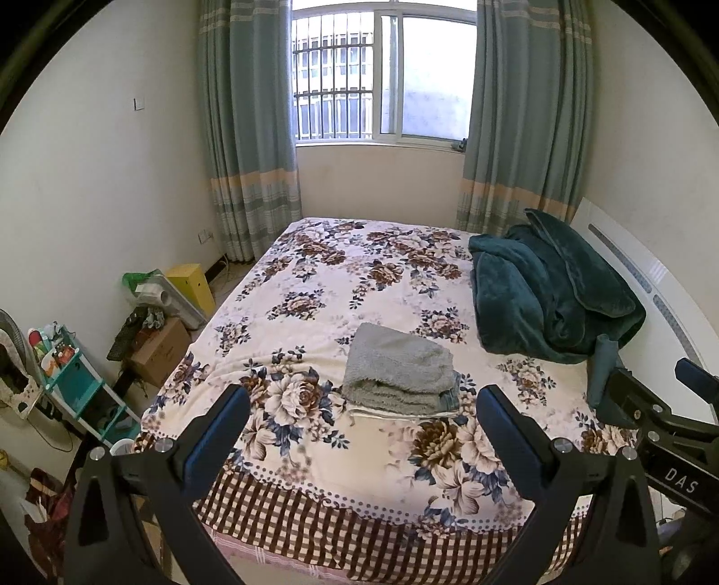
- what's the gap in depth from the surface at (180, 386) to the surface at (152, 297)
In cm, please.
- Taking the surface at (180, 386) as the reference, the surface at (152, 297) is farther away by 42.3 cm.
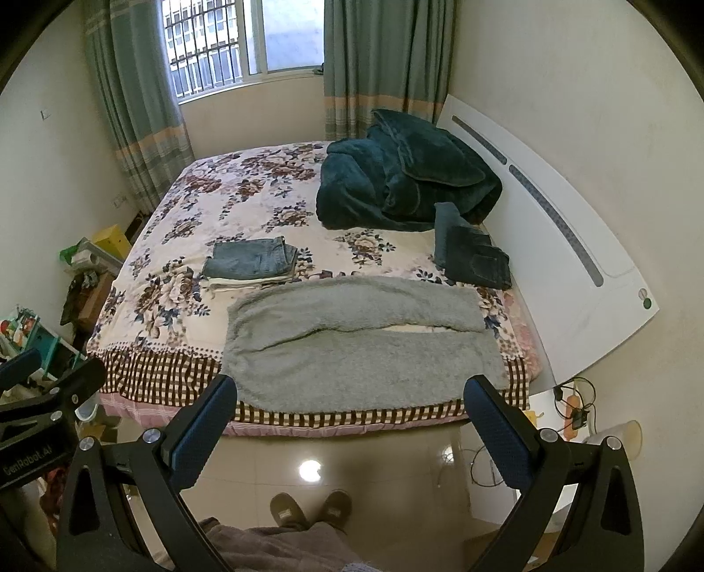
- what's the gap in depth from the surface at (423, 353) to the surface at (288, 170)
In cm, please.
- Taking the surface at (423, 353) as the reference, the surface at (288, 170) is farther away by 63.6 cm.
